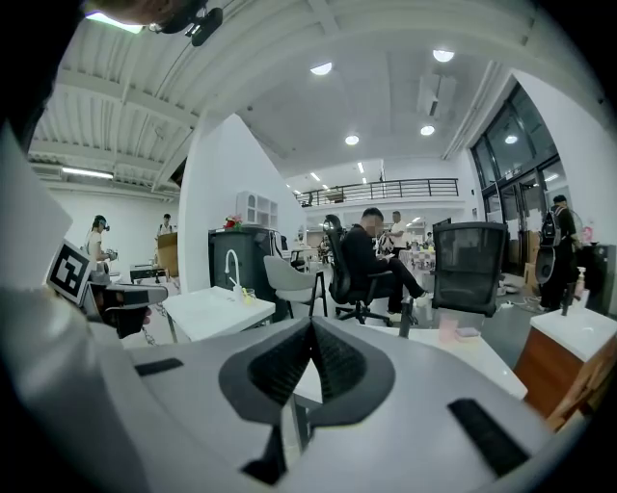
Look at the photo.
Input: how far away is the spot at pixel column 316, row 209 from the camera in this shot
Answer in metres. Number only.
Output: 6.77
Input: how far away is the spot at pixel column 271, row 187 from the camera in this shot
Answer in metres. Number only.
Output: 3.50
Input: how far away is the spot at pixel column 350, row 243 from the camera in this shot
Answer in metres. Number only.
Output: 1.23
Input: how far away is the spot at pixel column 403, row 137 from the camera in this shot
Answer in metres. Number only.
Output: 4.49
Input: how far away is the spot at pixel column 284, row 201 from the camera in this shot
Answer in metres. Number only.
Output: 4.04
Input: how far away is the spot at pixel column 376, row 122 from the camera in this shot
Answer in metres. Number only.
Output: 4.23
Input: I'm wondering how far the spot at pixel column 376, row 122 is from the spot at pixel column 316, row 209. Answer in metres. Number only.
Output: 4.45
